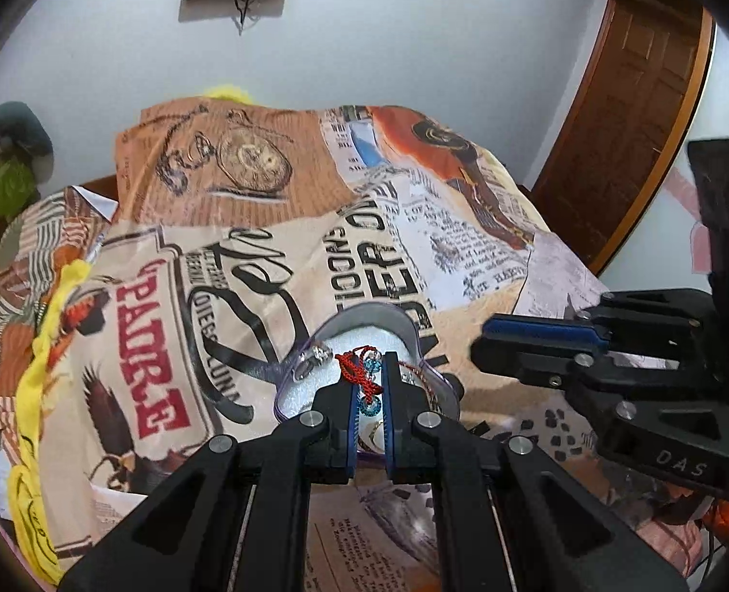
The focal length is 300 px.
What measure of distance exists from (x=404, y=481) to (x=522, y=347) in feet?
0.220

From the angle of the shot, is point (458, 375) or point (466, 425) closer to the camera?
point (466, 425)

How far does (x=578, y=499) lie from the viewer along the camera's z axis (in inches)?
1.61

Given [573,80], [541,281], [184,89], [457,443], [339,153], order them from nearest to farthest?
1. [457,443]
2. [541,281]
3. [339,153]
4. [184,89]
5. [573,80]

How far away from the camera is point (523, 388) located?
0.167m

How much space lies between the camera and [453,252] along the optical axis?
0.281 metres

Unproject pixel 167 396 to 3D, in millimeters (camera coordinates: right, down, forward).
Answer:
(-119, 61, 142)

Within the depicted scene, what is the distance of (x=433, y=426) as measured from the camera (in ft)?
0.248

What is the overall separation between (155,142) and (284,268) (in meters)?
0.310

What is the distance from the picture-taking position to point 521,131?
154.4cm

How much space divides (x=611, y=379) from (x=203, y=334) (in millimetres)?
215

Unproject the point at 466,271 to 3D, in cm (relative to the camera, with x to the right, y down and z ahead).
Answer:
(9.6, -2.3, 26.7)

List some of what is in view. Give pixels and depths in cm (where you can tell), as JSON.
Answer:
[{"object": "jewelry box", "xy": [371, 316], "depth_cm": 19.2}, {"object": "red cord bracelet", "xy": [354, 374]}]

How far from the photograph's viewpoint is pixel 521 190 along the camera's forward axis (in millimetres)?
1965

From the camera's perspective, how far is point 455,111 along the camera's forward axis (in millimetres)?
1326

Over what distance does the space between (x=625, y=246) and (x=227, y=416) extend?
1425 mm

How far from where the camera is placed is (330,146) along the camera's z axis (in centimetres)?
54.9

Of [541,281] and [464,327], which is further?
[541,281]
